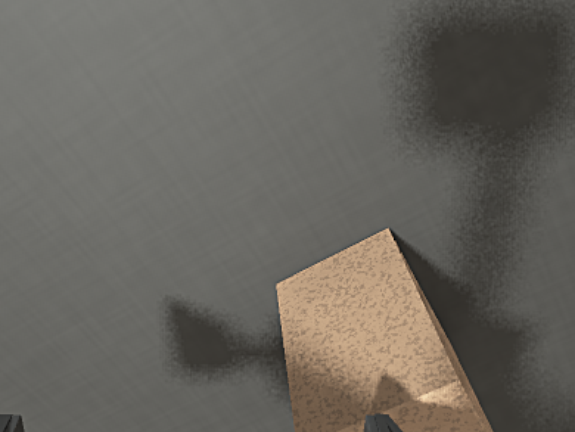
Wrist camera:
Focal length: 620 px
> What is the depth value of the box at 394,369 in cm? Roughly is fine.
About 19 cm.
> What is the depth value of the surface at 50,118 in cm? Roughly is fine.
About 22 cm.
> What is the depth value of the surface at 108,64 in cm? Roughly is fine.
About 21 cm.
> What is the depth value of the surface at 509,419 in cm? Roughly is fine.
About 31 cm.
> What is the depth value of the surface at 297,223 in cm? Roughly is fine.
About 25 cm.
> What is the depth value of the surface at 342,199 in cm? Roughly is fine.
About 24 cm.
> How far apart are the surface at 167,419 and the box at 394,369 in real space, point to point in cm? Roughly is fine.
That's roughly 15 cm.
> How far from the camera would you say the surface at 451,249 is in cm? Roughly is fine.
Approximately 26 cm.
